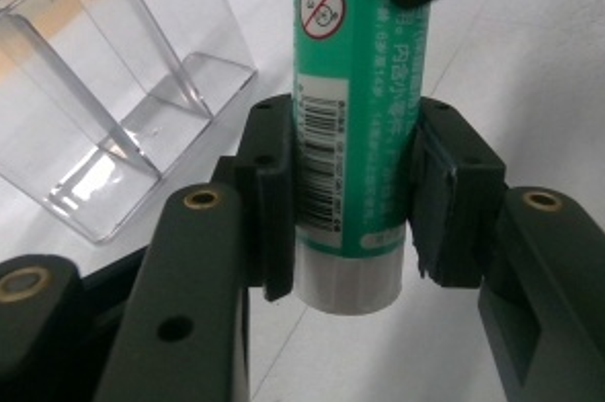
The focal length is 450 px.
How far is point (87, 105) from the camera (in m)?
0.175
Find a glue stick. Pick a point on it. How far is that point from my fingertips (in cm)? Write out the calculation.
Where the fingertips would meet: at (337, 157), depth ≈ 10.8 cm
Glue stick: at (357, 35), depth ≈ 6.7 cm
Forward = object depth − fingertip depth = 6.7 − 10.8 = -4.1 cm
Right of the fingertips ≈ 0.1 cm
Down from the fingertips ≈ -1.6 cm
Distance = √(forward² + right² + down²) = √((-4.1)² + 0.1² + (-1.6)²) = 4.4 cm
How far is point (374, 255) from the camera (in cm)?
7.9
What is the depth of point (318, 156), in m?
0.076
